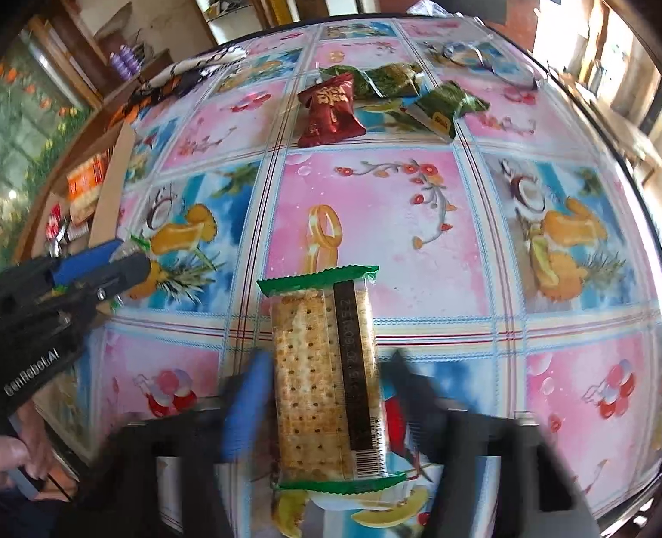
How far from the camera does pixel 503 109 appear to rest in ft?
0.607

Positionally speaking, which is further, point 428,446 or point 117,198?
point 117,198

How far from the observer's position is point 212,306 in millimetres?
151

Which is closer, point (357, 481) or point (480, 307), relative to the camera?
point (357, 481)

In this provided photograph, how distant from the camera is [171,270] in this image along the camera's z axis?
0.555ft

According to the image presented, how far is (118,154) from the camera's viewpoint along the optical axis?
0.221 metres

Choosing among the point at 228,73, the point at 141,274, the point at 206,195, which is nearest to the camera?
the point at 141,274

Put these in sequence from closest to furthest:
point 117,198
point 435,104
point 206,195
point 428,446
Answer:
point 428,446 → point 435,104 → point 206,195 → point 117,198

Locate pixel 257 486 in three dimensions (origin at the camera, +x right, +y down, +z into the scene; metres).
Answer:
(-0.040, 0.118, 0.104)

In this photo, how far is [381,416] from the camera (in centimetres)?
9.5

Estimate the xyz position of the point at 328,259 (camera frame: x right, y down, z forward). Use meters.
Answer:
(-0.001, -0.005, 0.150)

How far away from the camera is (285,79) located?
25.6cm

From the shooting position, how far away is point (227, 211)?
0.180 meters

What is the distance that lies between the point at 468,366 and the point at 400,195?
0.109m

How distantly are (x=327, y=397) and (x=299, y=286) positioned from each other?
0.053 meters

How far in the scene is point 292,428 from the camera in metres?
0.097

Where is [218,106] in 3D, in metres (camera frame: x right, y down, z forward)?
(-0.137, -0.204, 0.261)

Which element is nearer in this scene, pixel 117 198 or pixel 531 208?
pixel 531 208

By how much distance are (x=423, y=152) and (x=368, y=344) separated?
14.4 cm

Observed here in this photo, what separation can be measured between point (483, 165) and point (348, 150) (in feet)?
0.336

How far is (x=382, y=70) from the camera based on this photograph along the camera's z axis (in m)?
0.195

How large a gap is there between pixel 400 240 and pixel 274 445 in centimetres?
13.3

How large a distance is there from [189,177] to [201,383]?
18.0 cm
